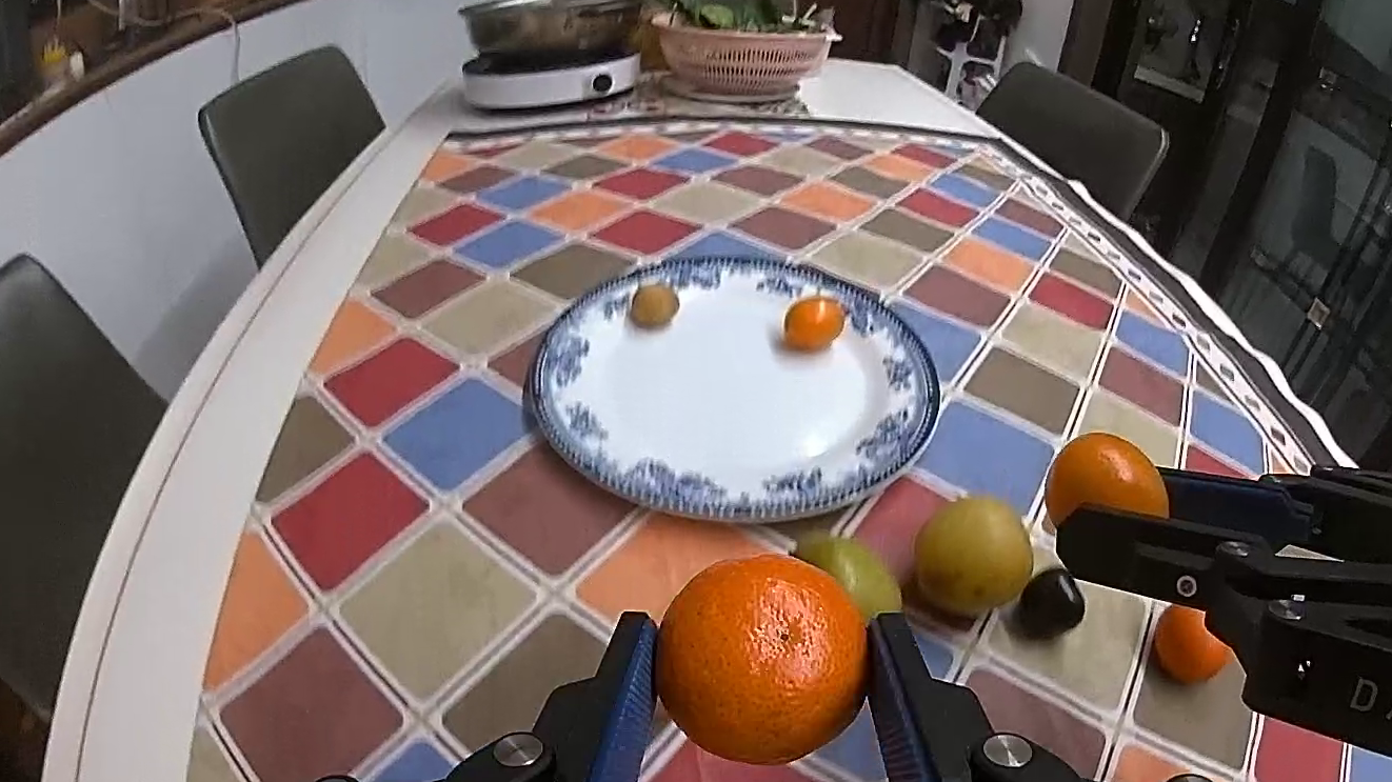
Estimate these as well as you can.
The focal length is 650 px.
If a slot were cut just big enough for the pink basket seen at <713, 61> to pass through lying flat, could the orange seen at <759, 641> also pass through it? Format: JSON

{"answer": "yes"}

Would a photo of the pink basket seen at <713, 61> taken from the same distance as one of the orange seen at <759, 641> show it larger? Format: JSON

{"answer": "yes"}

